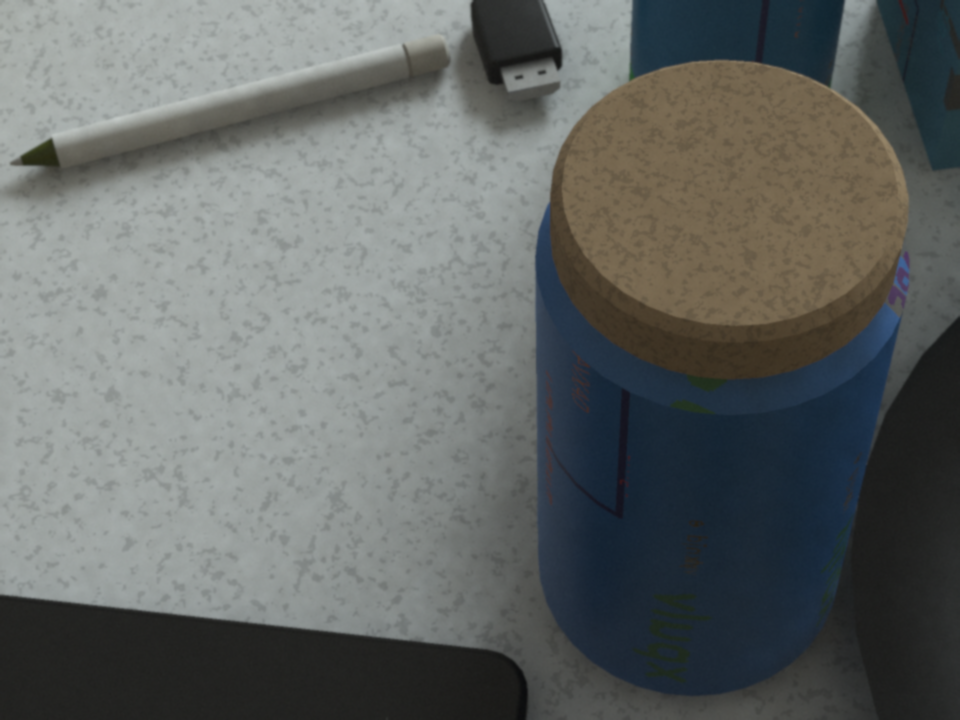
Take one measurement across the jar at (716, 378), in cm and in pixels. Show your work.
True size ~ 6.5 cm
Edges: (536, 378), (886, 378)
Size in pixels = 886 - 536 = 350 px
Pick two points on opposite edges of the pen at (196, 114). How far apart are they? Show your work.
True size ~ 11.7 cm
Edges: (10, 163), (448, 49)
Size in pixels = sqrt((448 - 10)**2 + (163 - 49)**2) = 453 px
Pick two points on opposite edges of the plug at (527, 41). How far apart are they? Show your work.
True size ~ 2.1 cm
Edges: (480, 57), (555, 32)
Size in pixels = sqrt((555 - 480)**2 + (57 - 32)**2) = 79 px
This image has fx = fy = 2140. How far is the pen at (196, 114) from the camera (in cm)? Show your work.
Depth = focal length * true size / size in pixels = 2140 * 11.7 / 453 = 55.3 cm
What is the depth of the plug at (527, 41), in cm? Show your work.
Depth = focal length * true size / size in pixels = 2140 * 2.1 / 79 = 56.9 cm
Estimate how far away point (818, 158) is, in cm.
36.8
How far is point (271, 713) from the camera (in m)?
0.456
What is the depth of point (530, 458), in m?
0.499
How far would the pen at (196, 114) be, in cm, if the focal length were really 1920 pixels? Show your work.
Depth = focal length * true size / size in pixels = 1920 * 11.7 / 453 = 49.6 cm
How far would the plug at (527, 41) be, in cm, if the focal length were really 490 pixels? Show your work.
Depth = focal length * true size / size in pixels = 490 * 2.1 / 79 = 13.0 cm
